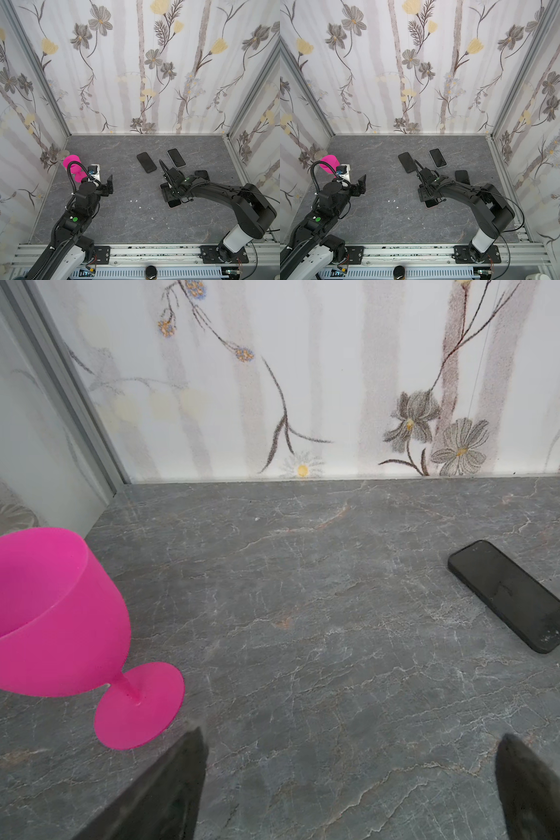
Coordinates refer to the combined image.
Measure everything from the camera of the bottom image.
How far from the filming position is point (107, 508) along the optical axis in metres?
0.564

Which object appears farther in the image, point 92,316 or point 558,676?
point 92,316

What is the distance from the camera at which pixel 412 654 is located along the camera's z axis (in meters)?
0.322

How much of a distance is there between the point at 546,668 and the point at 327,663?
0.224m

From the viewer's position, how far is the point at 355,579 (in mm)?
401

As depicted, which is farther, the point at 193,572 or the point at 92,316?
the point at 92,316

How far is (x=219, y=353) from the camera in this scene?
498 millimetres

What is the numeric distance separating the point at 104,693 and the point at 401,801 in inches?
11.01

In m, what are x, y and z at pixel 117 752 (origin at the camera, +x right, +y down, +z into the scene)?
(-0.131, 0.152, 0.314)

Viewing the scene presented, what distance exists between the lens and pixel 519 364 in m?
0.442

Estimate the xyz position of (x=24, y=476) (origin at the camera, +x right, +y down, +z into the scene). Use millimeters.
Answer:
(-310, -98, 494)

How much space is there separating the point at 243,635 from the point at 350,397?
1.234 feet

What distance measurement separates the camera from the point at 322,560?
0.431 metres

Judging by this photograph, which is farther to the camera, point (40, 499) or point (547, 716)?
point (40, 499)

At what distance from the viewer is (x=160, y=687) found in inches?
13.60

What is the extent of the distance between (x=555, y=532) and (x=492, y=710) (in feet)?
0.964

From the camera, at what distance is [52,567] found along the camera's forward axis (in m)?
0.253

